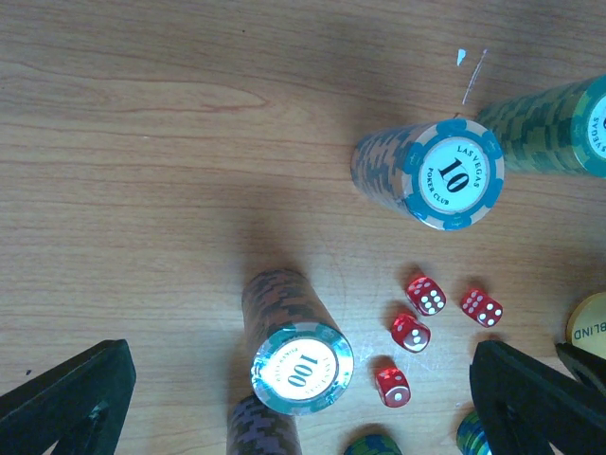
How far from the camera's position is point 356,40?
182 millimetres

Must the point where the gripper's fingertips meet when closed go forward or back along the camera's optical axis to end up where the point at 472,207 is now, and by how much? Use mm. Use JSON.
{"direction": "forward", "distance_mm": 40}

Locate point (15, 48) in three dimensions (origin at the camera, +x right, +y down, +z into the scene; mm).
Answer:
(-125, -79, 161)

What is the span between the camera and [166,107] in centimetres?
17.5

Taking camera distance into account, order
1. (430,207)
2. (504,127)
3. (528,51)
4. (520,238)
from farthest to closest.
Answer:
(520,238)
(528,51)
(504,127)
(430,207)

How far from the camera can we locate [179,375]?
8.01 inches

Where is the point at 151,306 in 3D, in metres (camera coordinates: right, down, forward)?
(-0.077, 0.040, 0.193)

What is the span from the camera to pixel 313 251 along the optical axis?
201 mm

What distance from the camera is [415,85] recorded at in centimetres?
19.1

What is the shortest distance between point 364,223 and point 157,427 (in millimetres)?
164

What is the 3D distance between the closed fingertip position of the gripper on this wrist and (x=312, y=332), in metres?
0.04

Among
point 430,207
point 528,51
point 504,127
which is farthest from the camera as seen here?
point 528,51

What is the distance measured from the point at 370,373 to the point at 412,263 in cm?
7.1

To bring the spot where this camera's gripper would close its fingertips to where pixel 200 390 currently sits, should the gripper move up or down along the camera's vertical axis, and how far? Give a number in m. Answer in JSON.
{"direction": "down", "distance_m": 0.056}

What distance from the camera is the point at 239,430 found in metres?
0.19

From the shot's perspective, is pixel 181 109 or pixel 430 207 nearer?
pixel 430 207

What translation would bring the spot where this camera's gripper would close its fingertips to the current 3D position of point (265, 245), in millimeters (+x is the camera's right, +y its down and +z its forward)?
(-19, -26, 101)

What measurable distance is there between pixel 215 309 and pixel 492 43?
0.668 feet

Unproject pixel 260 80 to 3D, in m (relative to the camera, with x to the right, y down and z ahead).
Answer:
(-0.019, -0.072, 0.179)

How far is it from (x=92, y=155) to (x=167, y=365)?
0.12 metres

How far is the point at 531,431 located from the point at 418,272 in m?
0.14

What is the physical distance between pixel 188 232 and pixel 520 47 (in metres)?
0.20

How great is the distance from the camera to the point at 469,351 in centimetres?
23.0

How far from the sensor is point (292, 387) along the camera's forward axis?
138mm

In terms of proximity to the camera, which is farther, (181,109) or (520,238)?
(520,238)

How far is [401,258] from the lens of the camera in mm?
210

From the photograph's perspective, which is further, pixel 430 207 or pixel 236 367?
pixel 236 367
